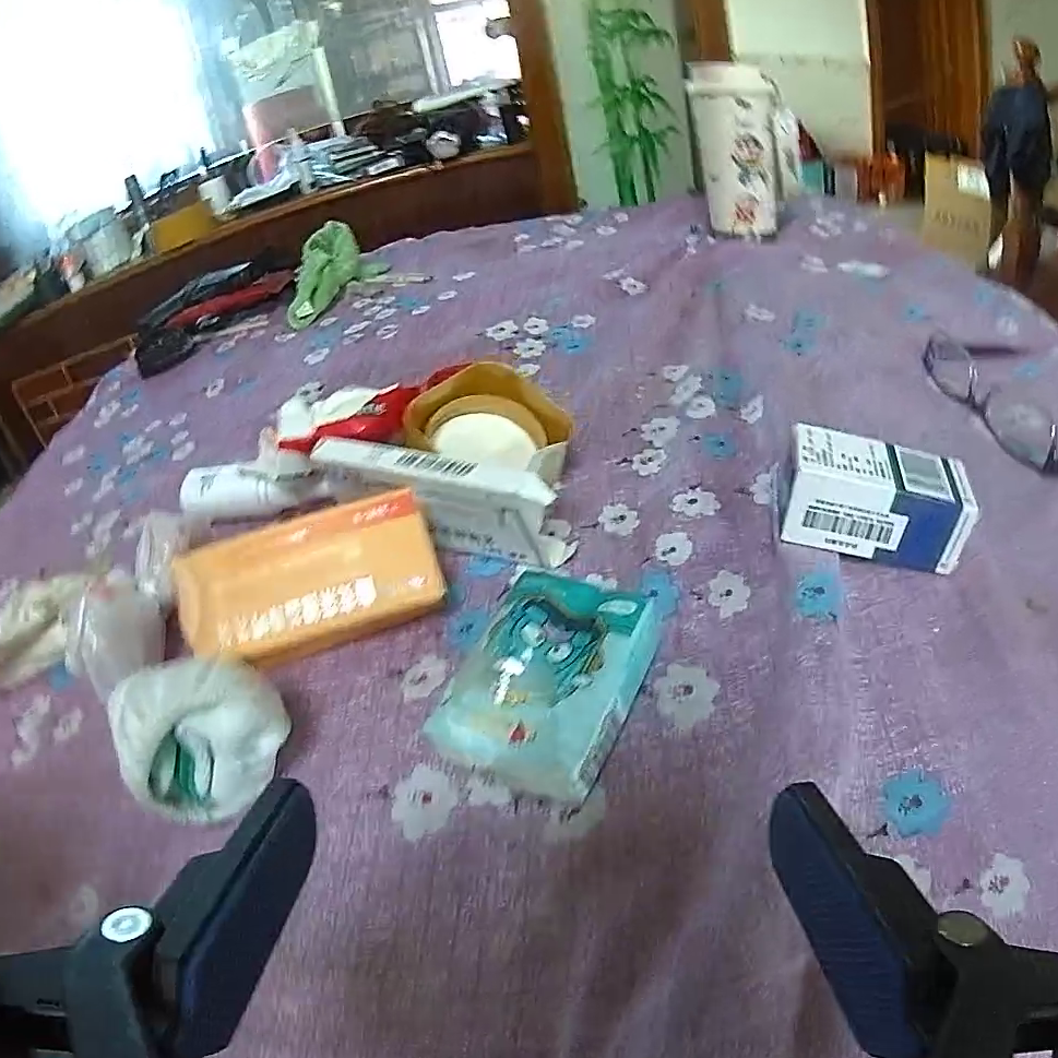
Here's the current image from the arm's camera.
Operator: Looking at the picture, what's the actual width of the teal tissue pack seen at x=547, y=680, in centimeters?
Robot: Around 5.5 cm, I'd say.
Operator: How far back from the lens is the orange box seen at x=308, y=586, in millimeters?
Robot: Depth: 246 mm.
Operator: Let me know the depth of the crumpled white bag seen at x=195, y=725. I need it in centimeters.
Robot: Maybe 19.2 cm.
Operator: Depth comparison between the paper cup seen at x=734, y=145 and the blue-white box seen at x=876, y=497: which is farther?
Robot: the paper cup
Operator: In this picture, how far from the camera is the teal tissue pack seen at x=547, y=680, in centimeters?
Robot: About 21.0 cm.
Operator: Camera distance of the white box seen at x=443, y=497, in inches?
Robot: 10.3 in, roughly.
